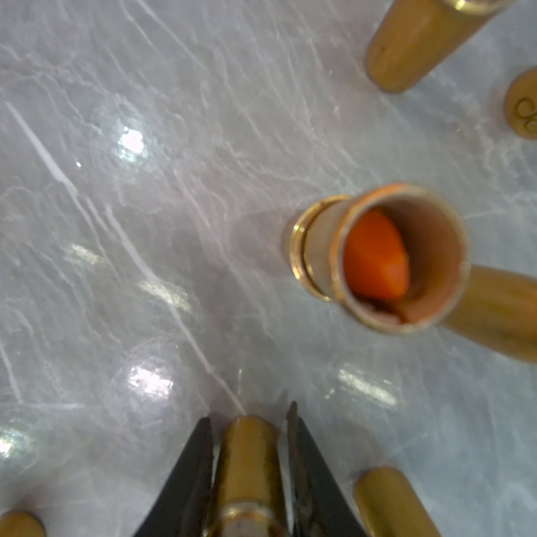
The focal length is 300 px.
### How far off is the gold lipstick at <247, 464> from whoever took this picture, in millimetres?
about 76 millimetres

